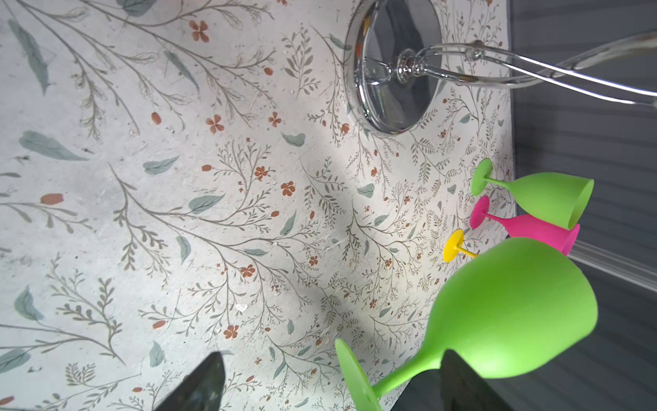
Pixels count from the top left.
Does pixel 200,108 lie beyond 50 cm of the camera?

No

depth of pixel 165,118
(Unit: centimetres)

Estimated at 20.8 cm.

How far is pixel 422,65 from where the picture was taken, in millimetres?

Estimated at 294 mm.

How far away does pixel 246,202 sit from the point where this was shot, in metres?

Pixel 246,202 sits about 0.267 m away.

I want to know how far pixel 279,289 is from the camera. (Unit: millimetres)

326 mm or so.

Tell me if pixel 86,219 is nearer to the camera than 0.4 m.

Yes

